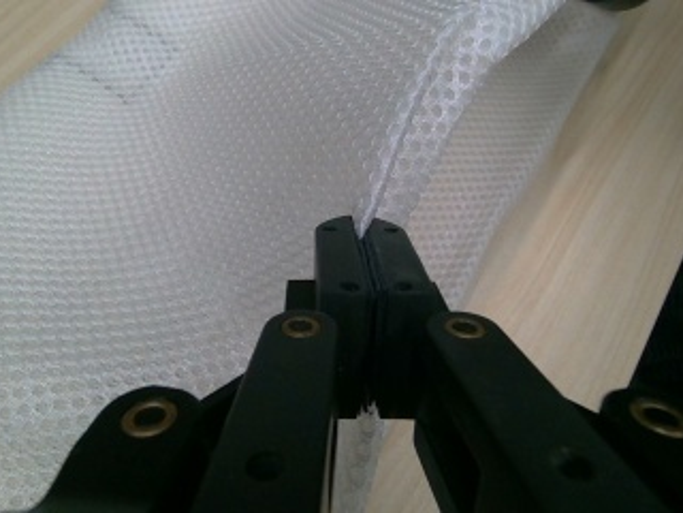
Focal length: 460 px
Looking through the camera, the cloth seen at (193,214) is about one hundred seventy-nine millimetres away.
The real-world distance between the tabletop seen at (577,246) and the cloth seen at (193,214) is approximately one hundred fifty-eight millimetres.
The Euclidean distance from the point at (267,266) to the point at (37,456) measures ninety millimetres.
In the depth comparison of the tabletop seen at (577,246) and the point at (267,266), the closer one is the point at (267,266).
